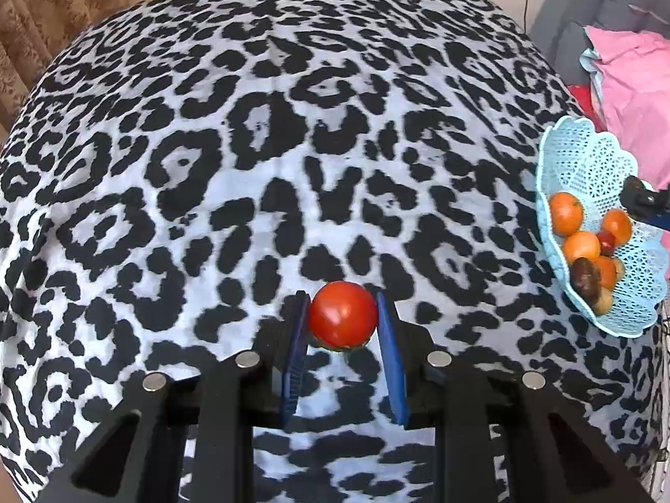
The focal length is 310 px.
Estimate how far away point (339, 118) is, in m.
0.260
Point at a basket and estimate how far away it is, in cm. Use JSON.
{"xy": [582, 162], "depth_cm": 26.6}
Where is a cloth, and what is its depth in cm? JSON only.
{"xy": [223, 151], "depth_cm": 24.0}
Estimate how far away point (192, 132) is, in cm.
23.8
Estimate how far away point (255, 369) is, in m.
0.071
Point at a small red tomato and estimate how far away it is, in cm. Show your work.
Pixel: (341, 321)
Opposite edges: (342, 281), (342, 349)
Size in the image = 349 - 281 = 68 px
Real size ~ 2.5 cm
Distance = focal length * real size / size in the image = 310 * 2.5 / 68 = 11.4 cm
